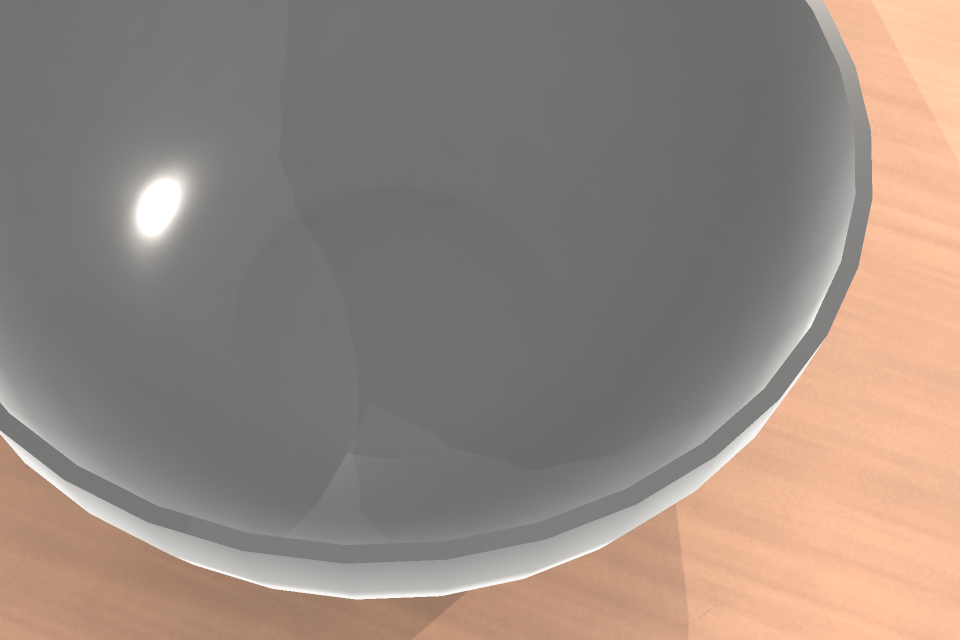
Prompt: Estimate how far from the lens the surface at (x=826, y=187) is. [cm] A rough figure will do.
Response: 28

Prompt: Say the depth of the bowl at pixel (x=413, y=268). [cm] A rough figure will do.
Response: 33

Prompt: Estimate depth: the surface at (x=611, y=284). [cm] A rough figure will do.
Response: 33

